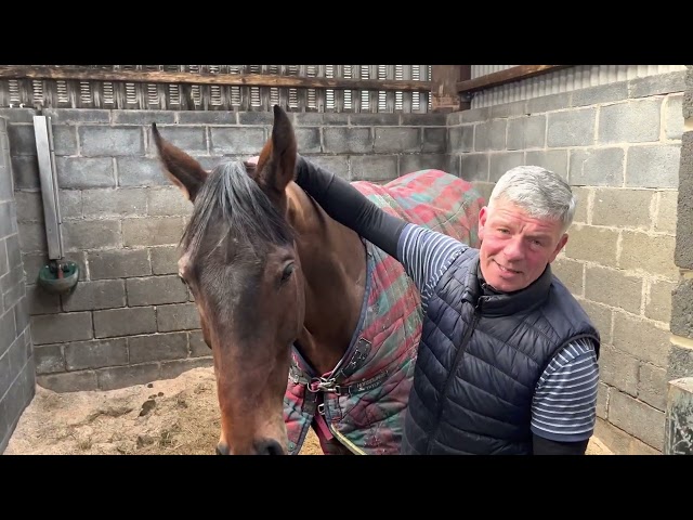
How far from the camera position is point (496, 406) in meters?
1.13

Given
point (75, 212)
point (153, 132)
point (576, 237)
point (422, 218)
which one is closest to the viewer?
point (153, 132)

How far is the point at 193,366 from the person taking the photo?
3.81m

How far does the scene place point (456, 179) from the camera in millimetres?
3062

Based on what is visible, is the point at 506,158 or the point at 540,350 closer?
the point at 540,350

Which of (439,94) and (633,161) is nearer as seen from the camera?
(633,161)

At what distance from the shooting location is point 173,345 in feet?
12.3

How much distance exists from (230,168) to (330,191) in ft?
1.27

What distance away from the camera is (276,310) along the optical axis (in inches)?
46.4

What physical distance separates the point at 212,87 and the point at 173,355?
2.04 meters

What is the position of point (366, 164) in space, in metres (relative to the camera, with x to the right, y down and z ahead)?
(0.16, -0.78, 3.98)

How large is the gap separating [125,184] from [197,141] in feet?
1.94

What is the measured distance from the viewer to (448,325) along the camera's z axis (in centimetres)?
123

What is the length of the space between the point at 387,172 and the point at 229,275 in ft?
10.2

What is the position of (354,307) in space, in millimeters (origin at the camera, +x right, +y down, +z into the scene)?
(27, 156, 1628)

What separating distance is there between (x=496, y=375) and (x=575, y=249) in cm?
204

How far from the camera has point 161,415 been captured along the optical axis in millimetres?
3287

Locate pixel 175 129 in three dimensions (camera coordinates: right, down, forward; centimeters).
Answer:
(-122, -93, 350)

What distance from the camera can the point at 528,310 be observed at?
1.11 metres

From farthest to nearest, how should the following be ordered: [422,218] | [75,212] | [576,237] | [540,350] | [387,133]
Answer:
[387,133], [75,212], [576,237], [422,218], [540,350]

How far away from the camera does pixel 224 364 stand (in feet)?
3.68

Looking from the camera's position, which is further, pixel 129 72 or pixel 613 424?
pixel 129 72

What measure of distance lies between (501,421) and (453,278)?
1.21ft
